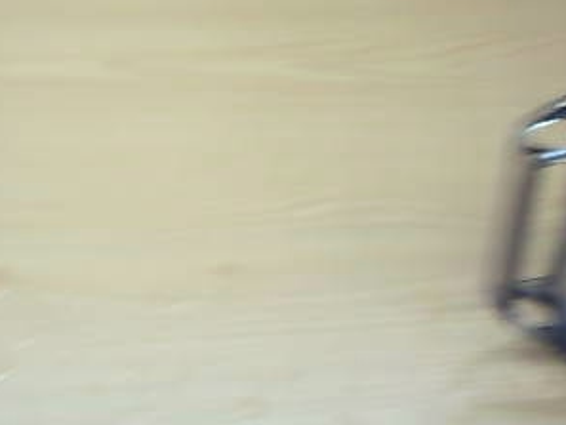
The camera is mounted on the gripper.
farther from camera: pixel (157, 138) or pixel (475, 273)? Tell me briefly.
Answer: Pixel (157, 138) is more distant.
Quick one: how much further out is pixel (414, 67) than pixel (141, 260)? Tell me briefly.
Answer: Around 7.0 in deeper.
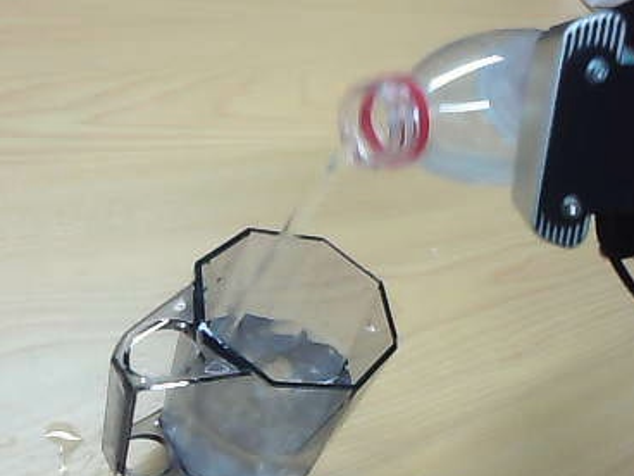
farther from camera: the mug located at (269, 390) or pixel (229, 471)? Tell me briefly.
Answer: Pixel (229, 471) is more distant.
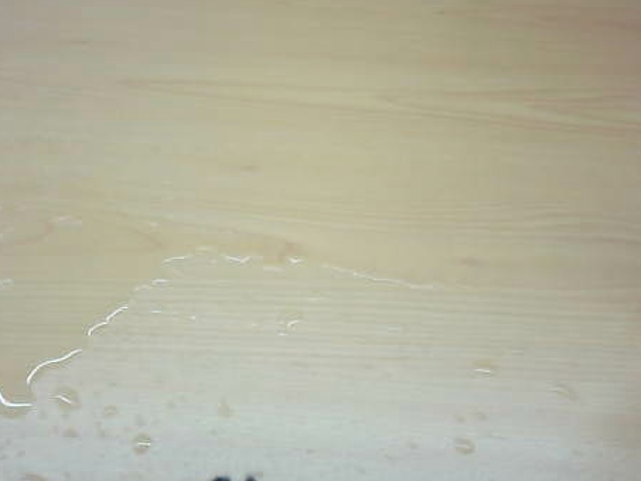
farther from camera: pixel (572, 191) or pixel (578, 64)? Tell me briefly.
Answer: Pixel (578, 64) is more distant.
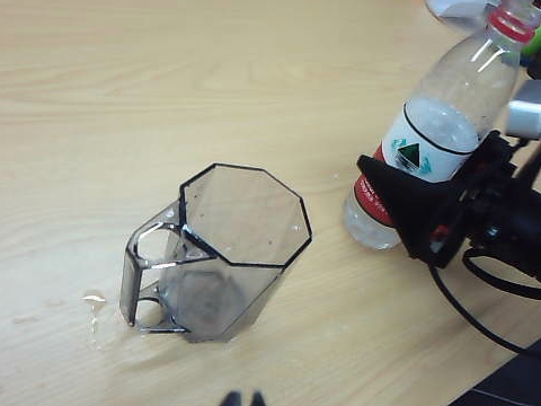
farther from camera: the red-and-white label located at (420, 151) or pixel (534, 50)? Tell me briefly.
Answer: Pixel (534, 50) is more distant.
